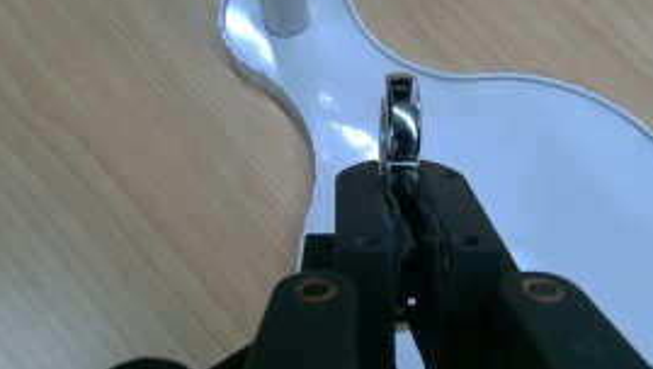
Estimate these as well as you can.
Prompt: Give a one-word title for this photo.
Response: Grasp

Prompt: How far from the camera would you say the white pear-shaped stand located at (591, 200) is, in inches? Answer in a sentence.
Response: The camera's distance to the white pear-shaped stand located at (591, 200) comes out to 8.2 in.

Prompt: Tell me the distance from the camera to the spot at pixel (481, 151). Give it in inches. Answer in a sentence.
Response: Relative to the camera, the spot at pixel (481, 151) sits at a depth of 8.4 in.

Prompt: I'd like the distance from the camera to the spot at pixel (392, 292). Give it in inches. Answer in a sentence.
Response: The range from the camera to the spot at pixel (392, 292) is 3.2 in.

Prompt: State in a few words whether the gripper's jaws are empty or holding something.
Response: holding something

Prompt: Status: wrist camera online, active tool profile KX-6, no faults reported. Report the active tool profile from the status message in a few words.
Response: KX-6

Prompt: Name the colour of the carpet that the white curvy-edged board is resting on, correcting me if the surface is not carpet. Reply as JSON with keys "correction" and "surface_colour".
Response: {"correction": "The board rests on a wood-grain surface, not carpet.", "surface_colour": "light brown"}

